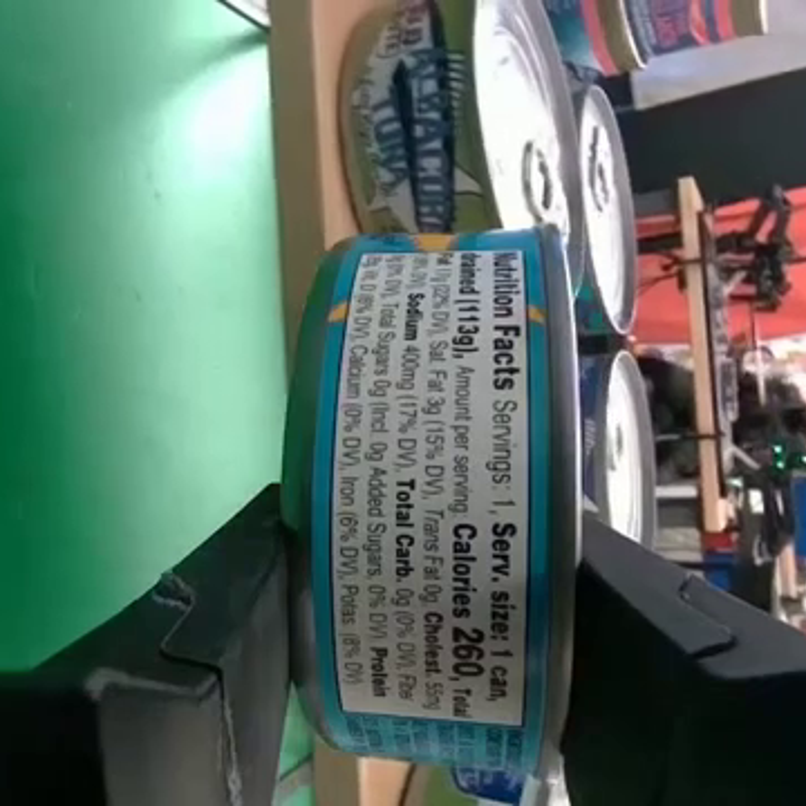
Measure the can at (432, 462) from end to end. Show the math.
Physical size ≈ 6.8 cm
Edge pixels: (432, 236), (432, 762)
Apparent size = 762 - 236 = 526 px
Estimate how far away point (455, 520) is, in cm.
8.0
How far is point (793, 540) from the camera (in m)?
3.062
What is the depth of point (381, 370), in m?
0.086
